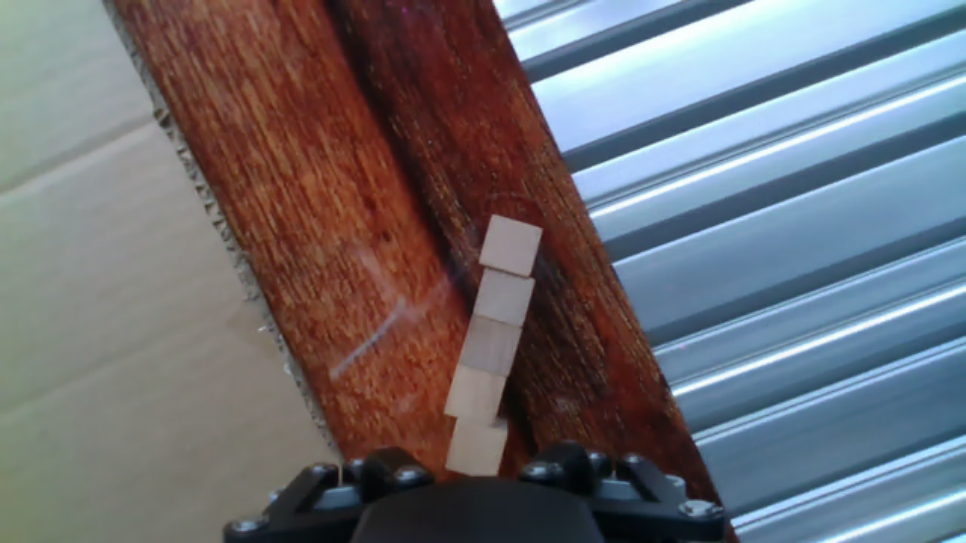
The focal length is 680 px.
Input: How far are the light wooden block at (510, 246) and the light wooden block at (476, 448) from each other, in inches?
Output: 3.1 inches
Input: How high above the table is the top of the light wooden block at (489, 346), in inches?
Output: 0.8 inches
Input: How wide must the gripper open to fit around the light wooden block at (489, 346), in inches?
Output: 0.8 inches
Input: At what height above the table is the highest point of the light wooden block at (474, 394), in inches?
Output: 0.8 inches
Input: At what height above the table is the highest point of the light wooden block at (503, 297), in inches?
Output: 0.8 inches
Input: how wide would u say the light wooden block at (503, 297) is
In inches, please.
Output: 0.7 inches
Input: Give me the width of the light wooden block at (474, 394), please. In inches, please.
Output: 0.7 inches
